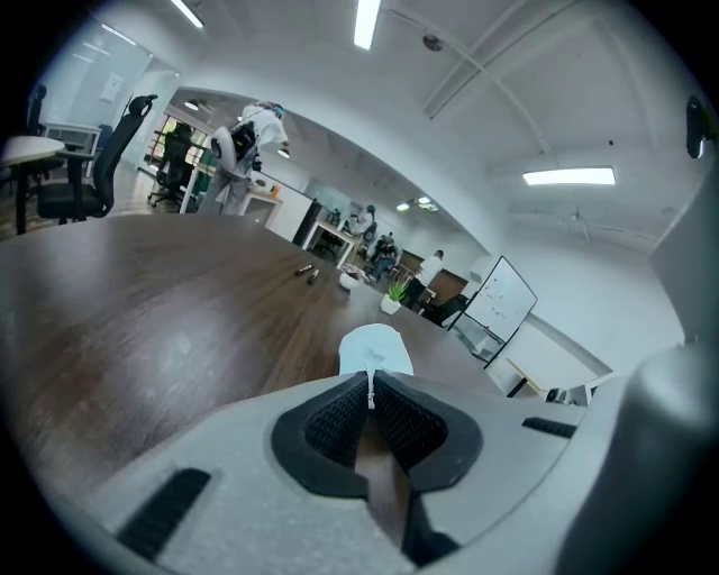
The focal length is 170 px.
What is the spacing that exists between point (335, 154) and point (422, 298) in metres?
5.040

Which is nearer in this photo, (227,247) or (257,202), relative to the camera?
(227,247)

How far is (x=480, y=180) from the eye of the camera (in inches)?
99.28

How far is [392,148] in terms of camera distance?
226.1 centimetres

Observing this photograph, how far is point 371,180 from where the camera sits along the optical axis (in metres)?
4.935

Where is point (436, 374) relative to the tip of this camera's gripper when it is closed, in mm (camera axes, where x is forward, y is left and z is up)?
(257, -161, -157)

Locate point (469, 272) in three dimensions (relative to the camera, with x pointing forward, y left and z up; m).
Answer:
(3.745, -2.484, 0.371)

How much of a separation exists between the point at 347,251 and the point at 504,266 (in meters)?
2.377

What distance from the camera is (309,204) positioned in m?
2.420

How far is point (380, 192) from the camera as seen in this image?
5.094 m

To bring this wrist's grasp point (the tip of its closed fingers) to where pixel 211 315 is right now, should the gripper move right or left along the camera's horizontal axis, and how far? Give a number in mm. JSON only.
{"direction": "left", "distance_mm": 205}

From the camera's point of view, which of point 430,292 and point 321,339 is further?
point 430,292

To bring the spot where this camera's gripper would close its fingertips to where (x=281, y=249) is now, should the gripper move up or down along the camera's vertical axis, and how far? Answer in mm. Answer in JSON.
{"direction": "up", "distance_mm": 177}

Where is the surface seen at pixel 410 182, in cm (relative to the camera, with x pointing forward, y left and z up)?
(252.4, -73.8, 175.7)

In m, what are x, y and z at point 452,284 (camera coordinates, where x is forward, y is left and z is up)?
(4.045, -2.177, 0.074)

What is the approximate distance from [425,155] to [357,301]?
3.073m

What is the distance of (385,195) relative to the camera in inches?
202.55

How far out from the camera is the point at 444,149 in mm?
2303

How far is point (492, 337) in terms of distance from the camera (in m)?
2.193

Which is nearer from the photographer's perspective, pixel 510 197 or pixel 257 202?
pixel 257 202

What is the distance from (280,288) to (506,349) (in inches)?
127.83

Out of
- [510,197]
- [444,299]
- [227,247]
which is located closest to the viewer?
[227,247]

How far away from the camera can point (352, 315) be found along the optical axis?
16.11 inches

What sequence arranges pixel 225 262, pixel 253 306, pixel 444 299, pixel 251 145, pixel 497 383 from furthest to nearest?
1. pixel 444 299
2. pixel 497 383
3. pixel 251 145
4. pixel 225 262
5. pixel 253 306

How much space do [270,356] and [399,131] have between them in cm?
334.9

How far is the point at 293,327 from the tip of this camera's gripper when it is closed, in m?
0.189

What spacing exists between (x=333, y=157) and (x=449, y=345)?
6.009 metres
